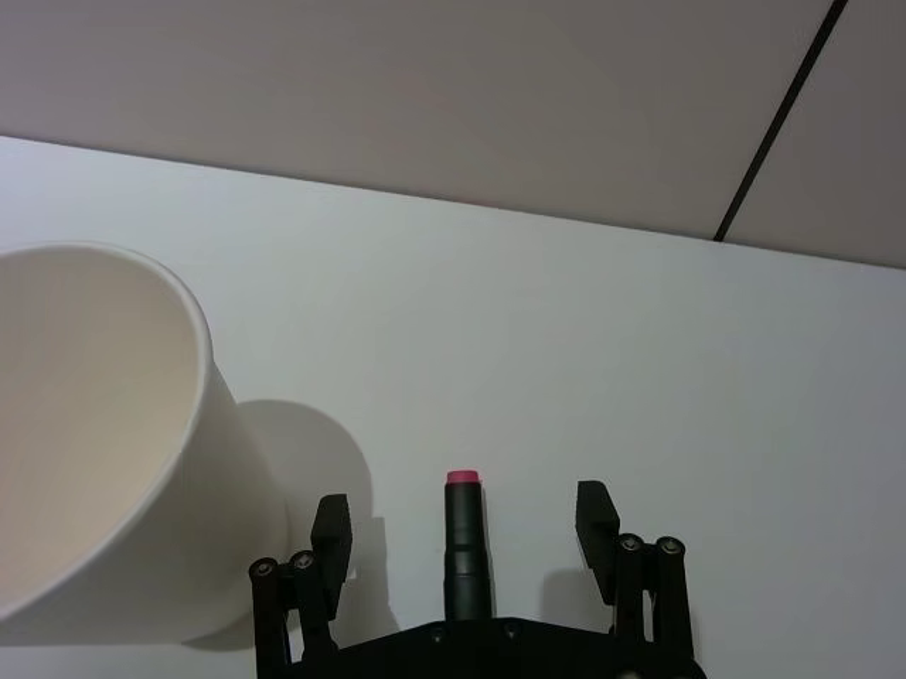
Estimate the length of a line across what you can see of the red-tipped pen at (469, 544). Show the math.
Real size ~ 1.5 cm
Edges: (445, 546), (487, 544)
Size in pixels = sqrt((487 - 445)**2 + (546 - 544)**2) = 42 px
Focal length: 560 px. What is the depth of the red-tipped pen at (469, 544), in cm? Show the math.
Depth = focal length * real size / size in pixels = 560 * 1.5 / 42 = 20.0 cm
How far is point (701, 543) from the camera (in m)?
0.208
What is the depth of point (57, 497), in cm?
16.5
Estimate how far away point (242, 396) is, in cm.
24.8
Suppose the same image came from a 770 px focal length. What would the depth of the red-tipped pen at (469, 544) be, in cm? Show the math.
Depth = focal length * real size / size in pixels = 770 * 1.5 / 42 = 27.5 cm
